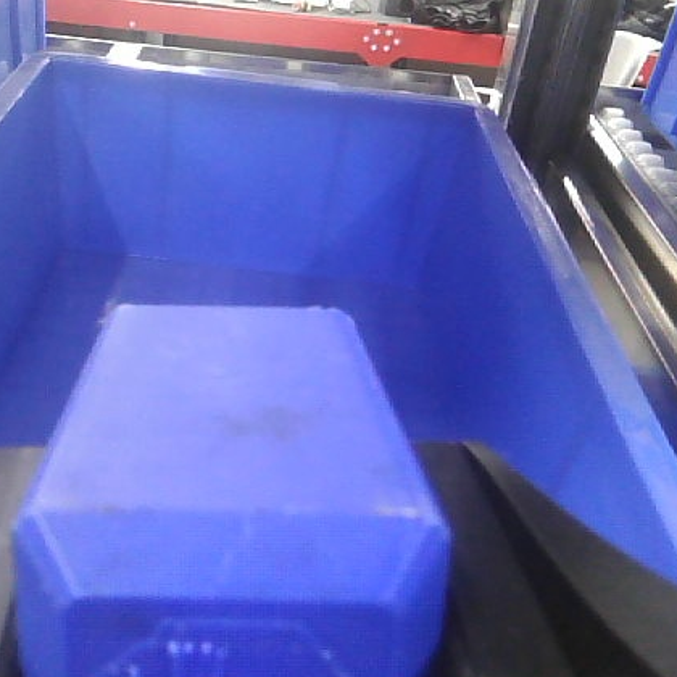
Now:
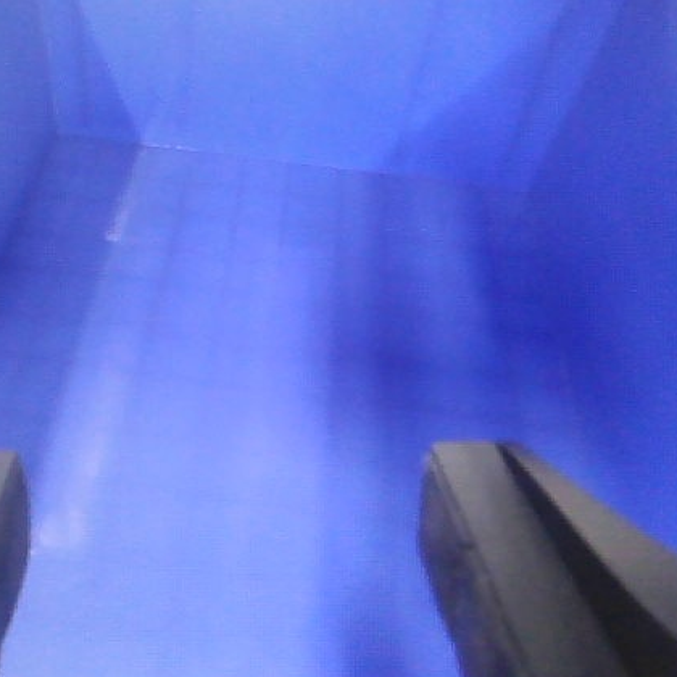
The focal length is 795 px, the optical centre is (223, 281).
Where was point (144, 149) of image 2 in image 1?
[130, 258]
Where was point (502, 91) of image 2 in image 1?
[387, 212]
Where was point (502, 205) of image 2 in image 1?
[397, 297]
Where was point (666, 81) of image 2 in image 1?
[481, 194]
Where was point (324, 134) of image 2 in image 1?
[264, 246]
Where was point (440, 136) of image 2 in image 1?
[348, 246]
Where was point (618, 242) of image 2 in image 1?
[462, 303]
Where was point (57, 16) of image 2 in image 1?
[70, 161]
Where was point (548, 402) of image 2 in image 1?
[426, 421]
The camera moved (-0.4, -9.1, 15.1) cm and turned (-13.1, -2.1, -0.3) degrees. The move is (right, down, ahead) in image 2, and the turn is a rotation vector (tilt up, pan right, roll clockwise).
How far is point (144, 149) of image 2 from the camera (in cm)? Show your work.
In image 1: (130, 258)
Lens distortion: small
Without the rotation = (130, 258) rotated by (13.1, 2.1, 0.3) degrees = (158, 72)
Shift in y = 72 - 149 = -77 px
Pixels from centre = 72 - 281 = -209 px
Depth = (focal length · move down - pixels from centre · move ahead) / shift = (795 · (-9.1) - (-209) · 15.1) / (-77) = (-7234.5 - (-3155.9)) / (-77) = -4078.6 / (-77) = 53.0 cm
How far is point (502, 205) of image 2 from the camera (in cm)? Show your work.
In image 1: (397, 297)
Lens distortion: small
Without the rotation = (397, 297) rotated by (13.1, 2.1, 0.3) degrees = (432, 113)
Shift in y = 113 - 205 = -92 px
Pixels from centre = 113 - 281 = -168 px
Depth = (focal length · move down - pixels from centre · move ahead) / shift = (795 · (-9.1) - (-168) · 15.1) / (-92) = (-7234.5 - (-2536.8)) / (-92) = -4697.7 / (-92) = 51.1 cm
